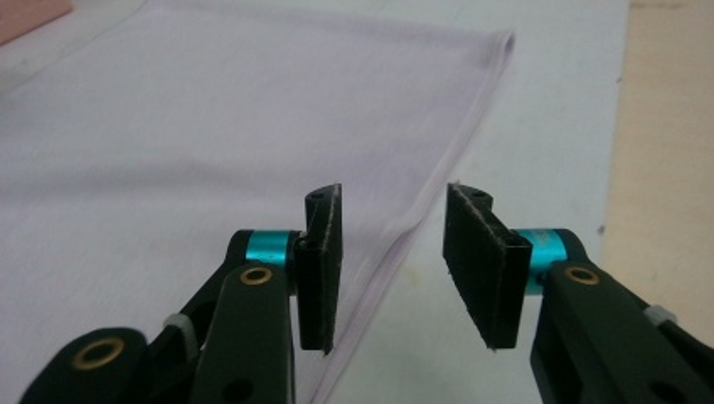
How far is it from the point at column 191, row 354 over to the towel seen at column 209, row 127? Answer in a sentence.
The Euclidean distance from the point at column 191, row 354 to the towel seen at column 209, row 127 measures 211 mm.
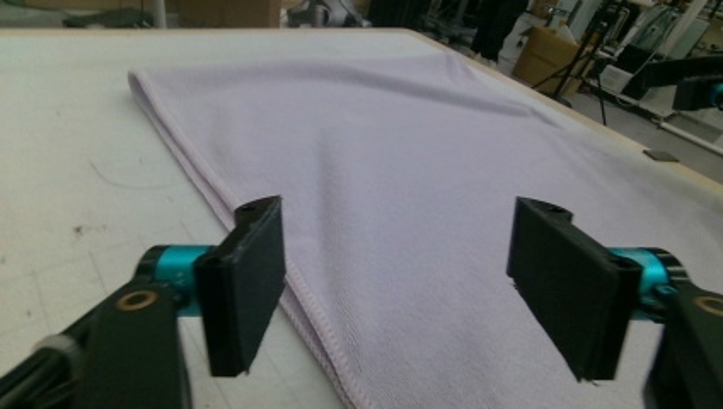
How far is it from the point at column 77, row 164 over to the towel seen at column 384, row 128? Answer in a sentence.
The Euclidean distance from the point at column 77, row 164 to the towel seen at column 384, row 128 measures 213 mm.
